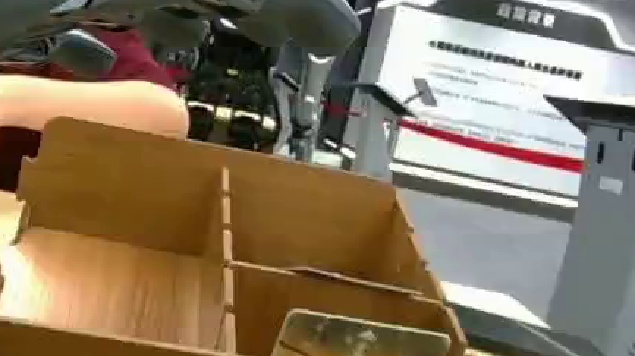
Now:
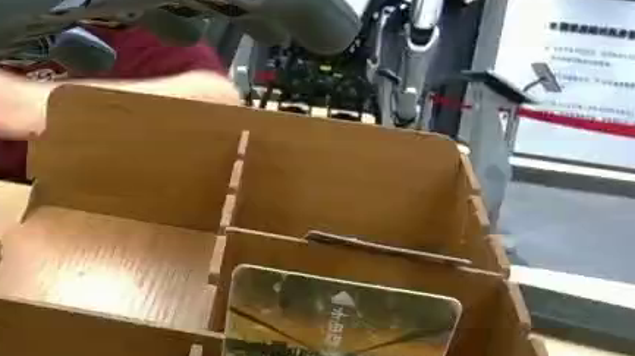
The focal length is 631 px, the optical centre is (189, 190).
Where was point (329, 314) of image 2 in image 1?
[354, 346]
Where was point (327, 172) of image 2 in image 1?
[292, 207]
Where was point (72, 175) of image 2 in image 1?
[62, 200]
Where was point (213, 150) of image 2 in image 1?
[192, 183]
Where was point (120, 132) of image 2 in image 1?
[114, 163]
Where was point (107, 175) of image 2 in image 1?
[98, 200]
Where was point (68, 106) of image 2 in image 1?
[58, 135]
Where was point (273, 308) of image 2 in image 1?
[313, 342]
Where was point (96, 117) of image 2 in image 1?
[87, 149]
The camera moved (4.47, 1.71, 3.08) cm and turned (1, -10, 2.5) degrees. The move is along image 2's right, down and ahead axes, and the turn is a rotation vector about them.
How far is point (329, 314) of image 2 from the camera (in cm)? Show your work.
Match in image 1: (354, 346)
Lens distortion: small
With the camera's turn undone = (354, 346) rotated by (-1, 10, -2.5) degrees = (487, 358)
Parallax in x = 487 - 329 = 158 px
Pixels from centre = 487 - 189 = 298 px
Depth = (focal length * move right - pixels from centre * move ahead) / parallax = (631 * 4.47 - 298 * 3.08) / 158 = (2820.57 - 917.84) / 158 = 1902.73 / 158 = 12.0 cm
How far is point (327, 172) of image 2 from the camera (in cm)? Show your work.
Match in image 1: (292, 207)
Lens distortion: small
With the camera's turn undone = (292, 207) rotated by (-1, 10, -2.5) degrees = (411, 212)
Parallax in x = 411 - 327 = 84 px
Pixels from centre = 411 - 189 = 222 px
Depth = (focal length * move right - pixels from centre * move ahead) / parallax = (631 * 4.47 - 222 * 3.08) / 84 = (2820.57 - 683.76) / 84 = 2136.81 / 84 = 25.4 cm
